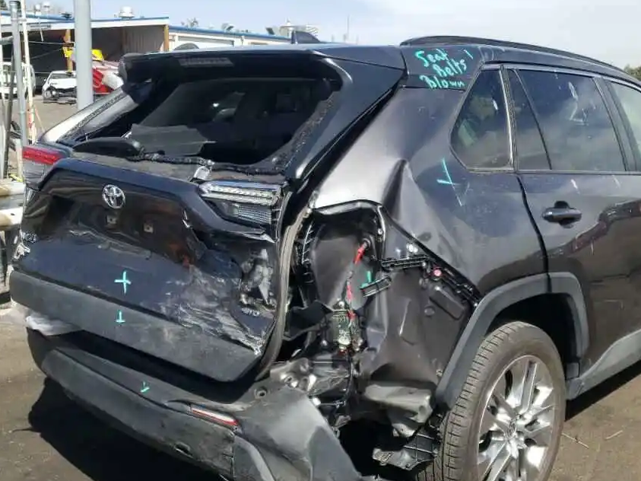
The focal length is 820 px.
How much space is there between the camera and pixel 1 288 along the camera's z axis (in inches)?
266

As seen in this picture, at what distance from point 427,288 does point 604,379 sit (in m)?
1.64

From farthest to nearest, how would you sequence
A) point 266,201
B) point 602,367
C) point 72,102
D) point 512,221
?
point 72,102 → point 602,367 → point 512,221 → point 266,201

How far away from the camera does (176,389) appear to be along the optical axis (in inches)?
113

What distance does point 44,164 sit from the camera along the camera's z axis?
392 centimetres

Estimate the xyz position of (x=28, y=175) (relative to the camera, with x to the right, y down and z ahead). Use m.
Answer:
(-1.42, -0.32, 4.07)

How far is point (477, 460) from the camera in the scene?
3123 mm

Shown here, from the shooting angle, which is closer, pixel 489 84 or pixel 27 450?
pixel 489 84

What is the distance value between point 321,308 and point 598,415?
248cm

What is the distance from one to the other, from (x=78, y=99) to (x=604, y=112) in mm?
4038

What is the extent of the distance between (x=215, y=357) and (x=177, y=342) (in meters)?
0.19

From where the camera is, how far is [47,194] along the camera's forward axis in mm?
3479

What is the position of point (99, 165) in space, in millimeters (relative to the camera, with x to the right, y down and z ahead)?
(-860, -291, 3233)

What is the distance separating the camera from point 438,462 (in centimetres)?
299

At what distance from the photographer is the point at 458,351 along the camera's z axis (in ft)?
9.55

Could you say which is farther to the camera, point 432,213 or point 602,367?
point 602,367

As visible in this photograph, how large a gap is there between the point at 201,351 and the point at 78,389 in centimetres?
77

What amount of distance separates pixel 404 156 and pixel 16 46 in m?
5.20

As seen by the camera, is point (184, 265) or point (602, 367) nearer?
point (184, 265)

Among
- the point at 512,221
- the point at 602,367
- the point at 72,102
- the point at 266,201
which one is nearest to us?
the point at 266,201

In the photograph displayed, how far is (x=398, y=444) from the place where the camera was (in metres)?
2.95

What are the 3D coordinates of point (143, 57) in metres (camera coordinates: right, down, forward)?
(-0.79, -0.81, 3.71)

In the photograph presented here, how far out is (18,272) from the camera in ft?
11.8
